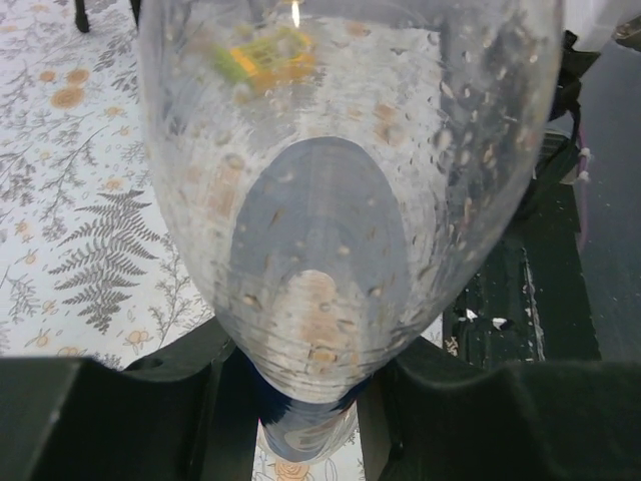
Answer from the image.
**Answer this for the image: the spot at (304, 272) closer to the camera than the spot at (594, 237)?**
Yes.

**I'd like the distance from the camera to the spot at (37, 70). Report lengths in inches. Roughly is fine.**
20

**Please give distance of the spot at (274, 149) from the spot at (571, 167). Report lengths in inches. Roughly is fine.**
20

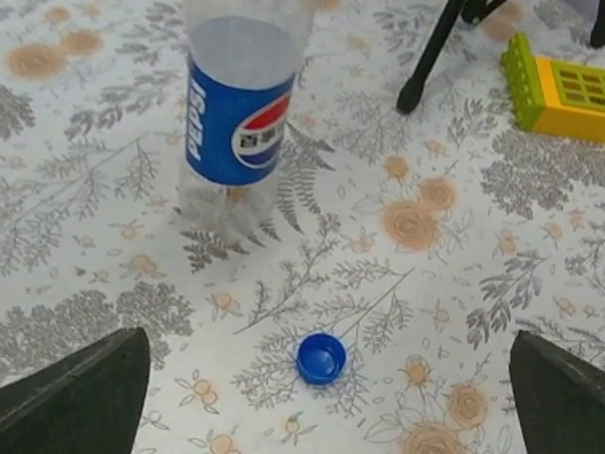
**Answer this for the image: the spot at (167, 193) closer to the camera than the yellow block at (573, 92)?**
Yes.

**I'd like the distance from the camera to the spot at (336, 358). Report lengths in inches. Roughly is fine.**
15

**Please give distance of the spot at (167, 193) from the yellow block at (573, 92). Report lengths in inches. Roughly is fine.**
14

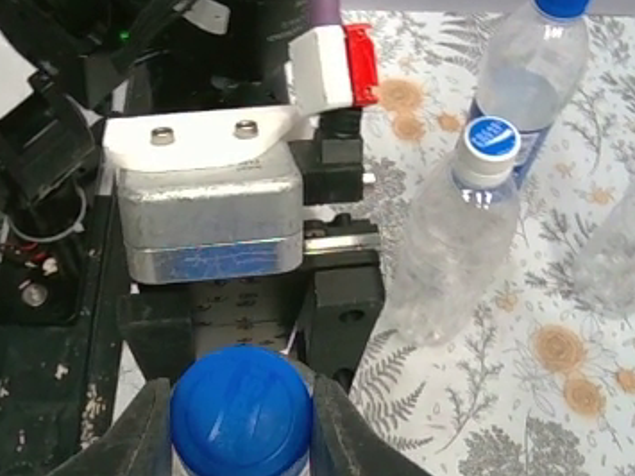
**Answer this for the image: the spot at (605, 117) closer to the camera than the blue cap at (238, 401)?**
No.

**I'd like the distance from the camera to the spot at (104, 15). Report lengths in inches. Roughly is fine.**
11

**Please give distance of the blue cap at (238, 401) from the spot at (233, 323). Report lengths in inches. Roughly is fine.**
4

